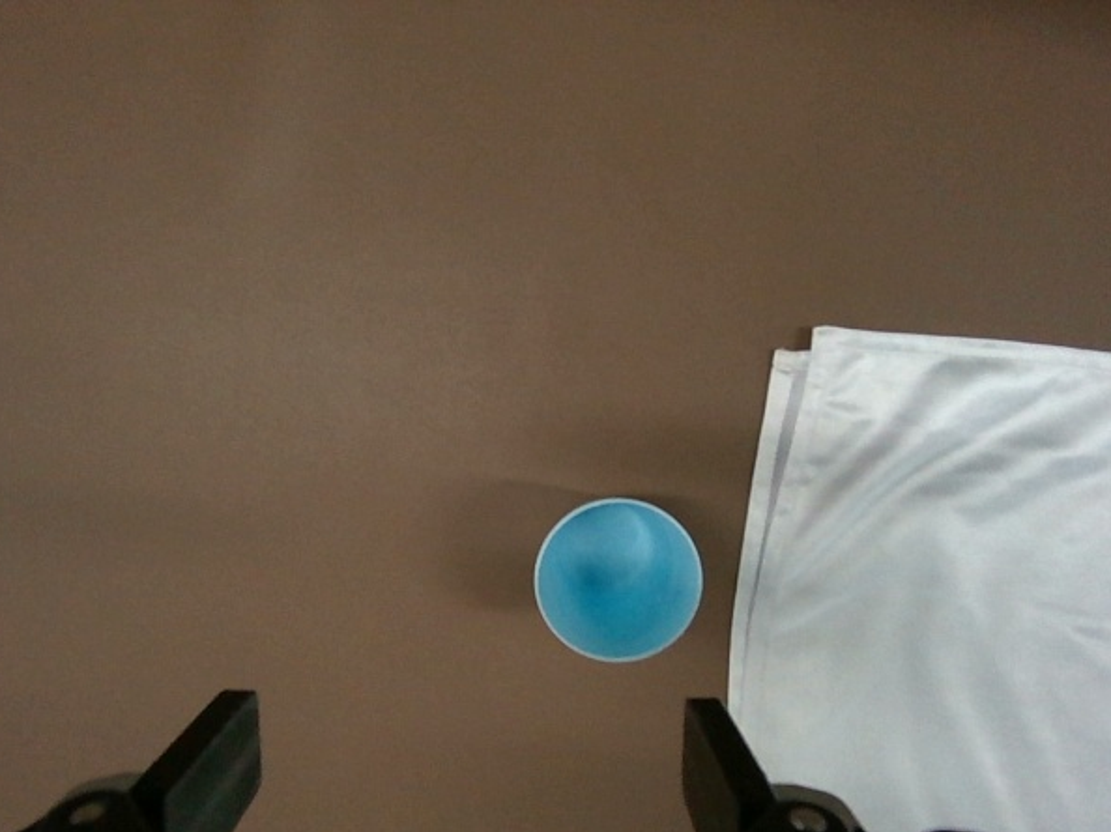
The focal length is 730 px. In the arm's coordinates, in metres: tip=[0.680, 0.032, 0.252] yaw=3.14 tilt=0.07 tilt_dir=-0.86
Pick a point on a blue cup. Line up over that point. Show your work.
Blue cup: pixel (618, 578)
Going straight down, the gripper lands at: (521, 547)
Offset right in the picture: about 0.055 m
Offset up in the picture: about -0.019 m
Picture right, in the arm's axes = (cos(yaw), sin(yaw)) = (cos(3.14), sin(3.14)) = (-1.000, 0.002)
Picture up, in the arm's axes = (-sin(yaw), cos(yaw)) = (-0.002, -1.000)
Move = offset right * picture right + offset up * picture up = 0.055 * (-1.000, 0.002) + (-0.019) * (-0.002, -1.000) = (-0.055, 0.019) m
Target = tip + move = (0.680, 0.032) + (-0.055, 0.019) = (0.625, 0.051) m
Distance to move = sqrt((-0.055)^2 + 0.019^2) = 0.058 m
Lined up before moving (within 0.02 m)? 0.058 >= 0.02, so no
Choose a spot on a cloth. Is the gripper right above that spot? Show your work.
Cloth: pixel (921, 653)
Going straight down, the gripper lands at: (521, 547)
Offset right in the picture: about 0.227 m
Offset up in the picture: about -0.065 m
Picture right, in the arm's axes = (cos(yaw), sin(yaw)) = (cos(3.14), sin(3.14)) = (-1.000, 0.002)
Picture up, in the arm's axes = (-sin(yaw), cos(yaw)) = (-0.002, -1.000)
Move = offset right * picture right + offset up * picture up = 0.227 * (-1.000, 0.002) + (-0.065) * (-0.002, -1.000) = (-0.227, 0.065) m
Target = tip + move = (0.680, 0.032) + (-0.227, 0.065) = (0.453, 0.097) m
Distance to move = sqrt((-0.227)^2 + 0.065^2) = 0.236 m
Lined up (within 0.02 m)? 0.236 >= 0.02, so no
